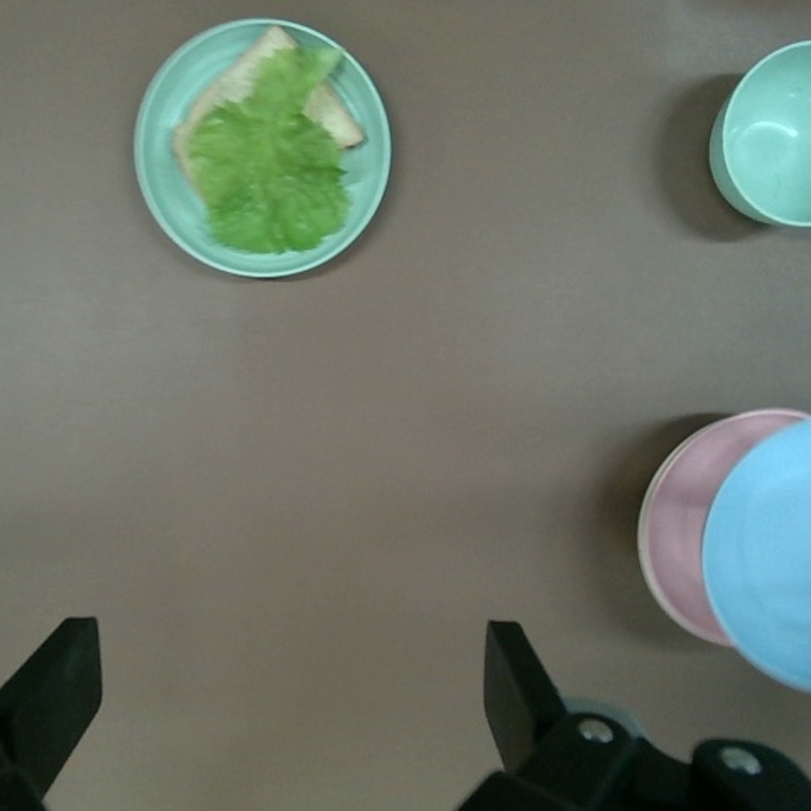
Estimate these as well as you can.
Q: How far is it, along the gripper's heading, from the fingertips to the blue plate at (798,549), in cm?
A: About 28.3 cm.
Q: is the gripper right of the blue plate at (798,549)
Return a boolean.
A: False
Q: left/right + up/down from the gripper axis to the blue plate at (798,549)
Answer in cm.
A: Right by 33.3 cm and down by 5.8 cm.
